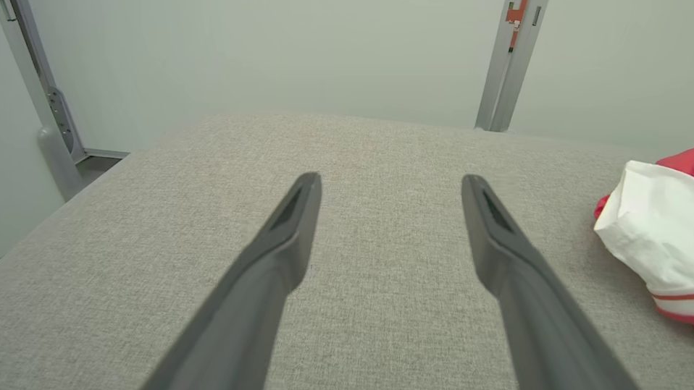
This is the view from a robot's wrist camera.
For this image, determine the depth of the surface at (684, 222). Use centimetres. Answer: Around 22.5 centimetres.
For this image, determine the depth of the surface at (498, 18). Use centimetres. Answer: Around 62.1 centimetres.
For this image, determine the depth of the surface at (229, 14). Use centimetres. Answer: Around 69.2 centimetres.
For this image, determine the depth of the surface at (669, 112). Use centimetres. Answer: Around 66.6 centimetres.
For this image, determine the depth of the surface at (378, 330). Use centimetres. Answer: Around 21.7 centimetres.
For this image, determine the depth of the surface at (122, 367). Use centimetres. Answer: Around 20.2 centimetres.
